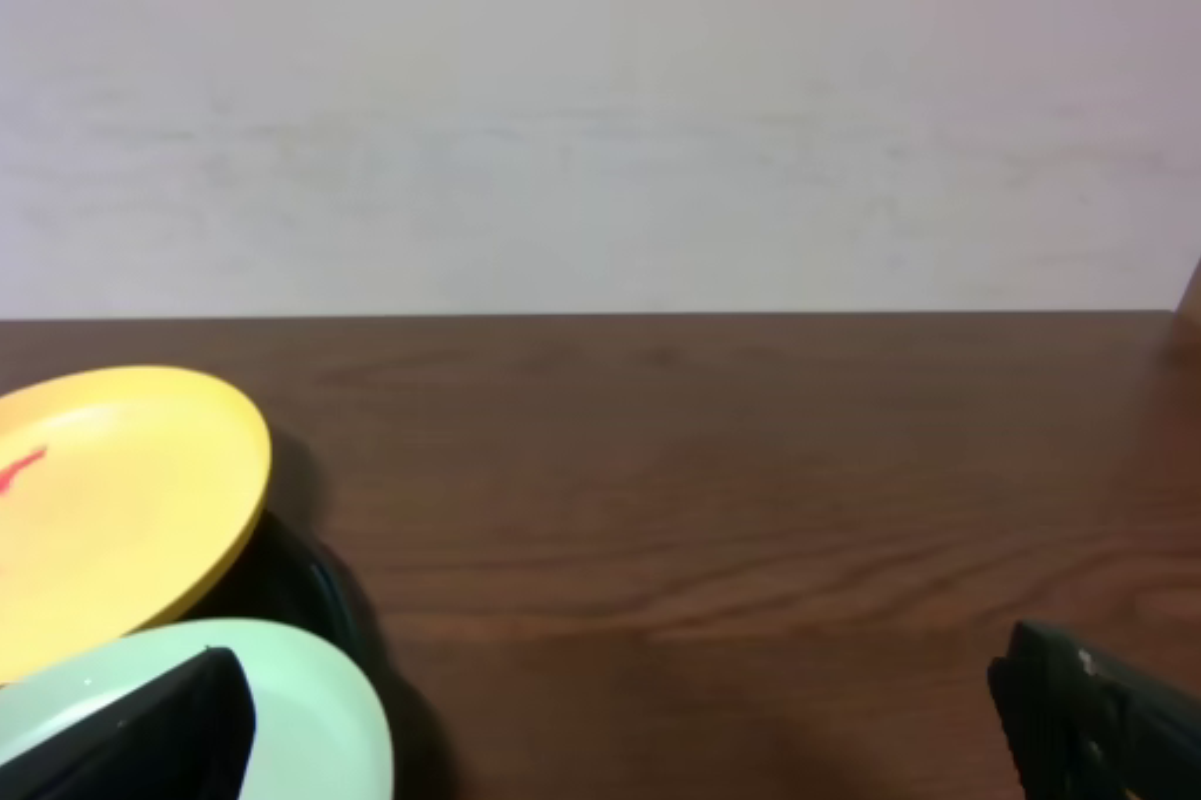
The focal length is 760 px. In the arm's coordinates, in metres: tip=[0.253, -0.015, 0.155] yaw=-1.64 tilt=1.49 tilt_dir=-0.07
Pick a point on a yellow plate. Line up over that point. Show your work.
Yellow plate: at (62, 517)
Going straight down, the gripper lands: below the image
Error right in the image ≈ -0.244 m
Error up in the image ≈ 0.209 m
Image right, in the arm's axes = (cos(yaw), sin(yaw)) = (cos(-1.64), sin(-1.64)) = (-0.069, -0.998)
Image up, in the arm's axes = (-sin(yaw), cos(yaw)) = (0.998, -0.069)
Move = error right × image right + error up × image up = -0.244 × (-0.069, -0.998) + 0.209 × (0.998, -0.069) = (0.225, 0.229) m
Target = tip + move = (0.253, -0.015) + (0.225, 0.229) = (0.478, 0.214) m
Distance to move = √(0.225² + 0.229²) = 0.321 m
Lined up already (within 0.02 m)? 0.321 ≥ 0.02, so no
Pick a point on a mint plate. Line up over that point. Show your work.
Mint plate: at (306, 728)
Going straight down, the gripper lands: below the image
Error right in the image ≈ -0.097 m
Error up in the image ≈ 0.104 m
Image right, in the arm's axes = (cos(yaw), sin(yaw)) = (cos(-1.64), sin(-1.64)) = (-0.069, -0.998)
Image up, in the arm's axes = (-sin(yaw), cos(yaw)) = (0.998, -0.069)
Move = error right × image right + error up × image up = -0.097 × (-0.069, -0.998) + 0.104 × (0.998, -0.069) = (0.110, 0.090) m
Target = tip + move = (0.253, -0.015) + (0.110, 0.090) = (0.363, 0.075) m
Distance to move = √(0.110² + 0.090²) = 0.142 m
Lined up already (within 0.02 m)? 0.142 ≥ 0.02, so no
